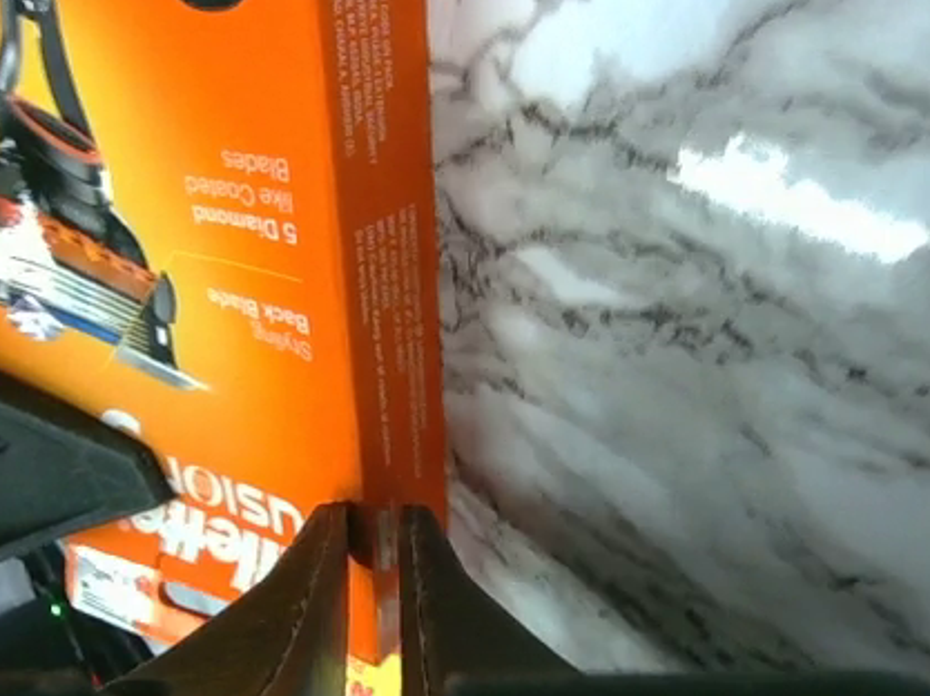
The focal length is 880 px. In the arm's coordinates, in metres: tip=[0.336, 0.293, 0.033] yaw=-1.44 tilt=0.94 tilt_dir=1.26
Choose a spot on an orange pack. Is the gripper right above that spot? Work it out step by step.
Orange pack: at (157, 70)
Spot straight below the gripper: (380, 523)
Offset right in the image ≈ -0.035 m
Offset up in the image ≈ 0.070 m
Image right, in the arm's axes = (cos(yaw), sin(yaw)) = (cos(-1.44), sin(-1.44)) = (0.130, -0.991)
Image up, in the arm's axes = (-sin(yaw), cos(yaw)) = (0.991, 0.130)
Move = offset right × image right + offset up × image up = -0.035 × (0.130, -0.991) + 0.070 × (0.991, 0.130) = (0.065, 0.044) m
Target = tip + move = (0.336, 0.293) + (0.065, 0.044) = (0.401, 0.337) m
Length of the move = √(0.065² + 0.044²) = 0.078 m
Lined up (within 0.02 m)? 0.078 ≥ 0.02, so no
